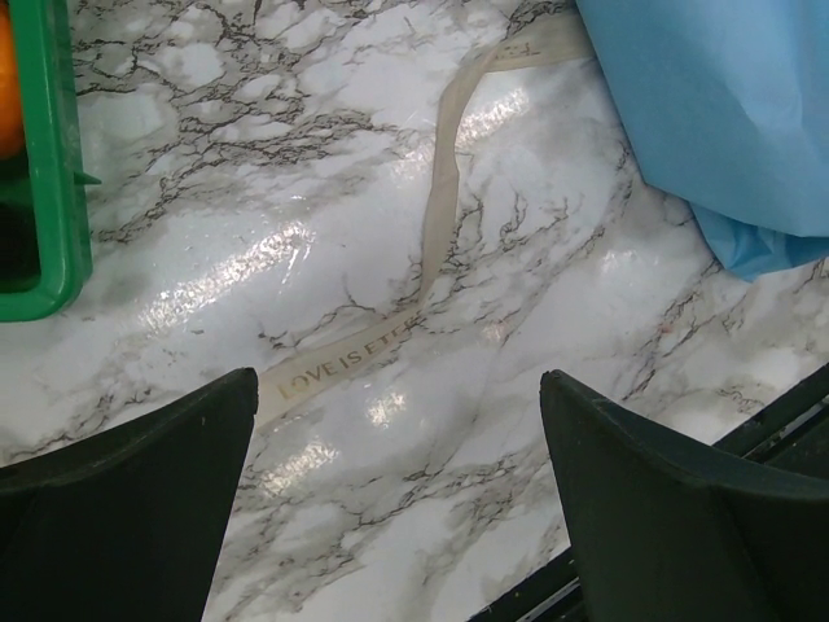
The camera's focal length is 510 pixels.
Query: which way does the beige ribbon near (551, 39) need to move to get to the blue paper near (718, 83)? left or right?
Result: right
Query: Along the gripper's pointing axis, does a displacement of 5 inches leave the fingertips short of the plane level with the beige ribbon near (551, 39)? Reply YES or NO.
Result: YES
